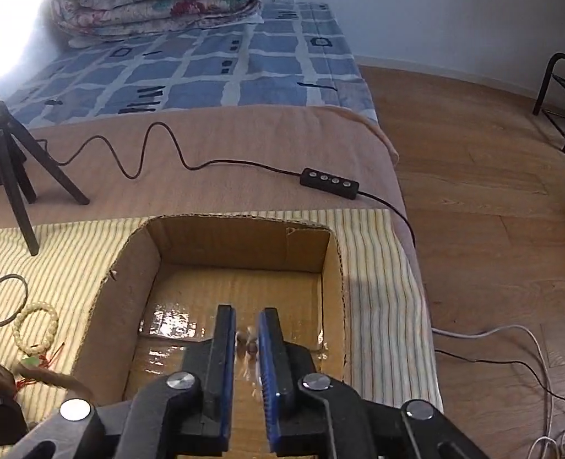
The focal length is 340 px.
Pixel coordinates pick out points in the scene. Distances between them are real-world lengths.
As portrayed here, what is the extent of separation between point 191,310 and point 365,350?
15.1 centimetres

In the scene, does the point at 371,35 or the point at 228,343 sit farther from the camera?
the point at 371,35

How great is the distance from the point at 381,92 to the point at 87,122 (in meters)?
1.145

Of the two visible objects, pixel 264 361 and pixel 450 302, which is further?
pixel 450 302

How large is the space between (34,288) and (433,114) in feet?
4.405

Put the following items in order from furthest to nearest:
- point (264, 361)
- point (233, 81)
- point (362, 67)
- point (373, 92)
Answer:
point (362, 67) > point (373, 92) > point (233, 81) > point (264, 361)

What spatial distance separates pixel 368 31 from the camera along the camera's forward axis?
4.391 ft

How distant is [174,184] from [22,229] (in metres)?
0.199

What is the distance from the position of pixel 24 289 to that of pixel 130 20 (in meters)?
0.974

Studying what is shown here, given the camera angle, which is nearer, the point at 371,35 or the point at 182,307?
the point at 182,307

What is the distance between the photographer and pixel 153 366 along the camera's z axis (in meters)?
0.243

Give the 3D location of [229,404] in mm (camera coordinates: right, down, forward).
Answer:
(-12, 42, 73)

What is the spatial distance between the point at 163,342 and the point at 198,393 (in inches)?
8.08

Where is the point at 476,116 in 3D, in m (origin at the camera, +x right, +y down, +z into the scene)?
(0.827, -0.462, 1.199)

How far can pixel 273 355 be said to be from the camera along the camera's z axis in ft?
0.302

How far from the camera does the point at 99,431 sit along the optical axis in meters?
0.058

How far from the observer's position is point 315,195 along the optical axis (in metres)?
0.388

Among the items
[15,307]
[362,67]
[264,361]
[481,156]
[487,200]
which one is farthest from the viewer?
[362,67]

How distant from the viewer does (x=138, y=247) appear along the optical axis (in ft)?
0.874

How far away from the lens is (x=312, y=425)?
70mm

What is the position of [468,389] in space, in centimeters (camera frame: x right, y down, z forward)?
(36.1, 29.8, 51.9)

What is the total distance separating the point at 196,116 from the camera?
1.657 ft

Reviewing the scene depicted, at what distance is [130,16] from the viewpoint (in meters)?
0.861
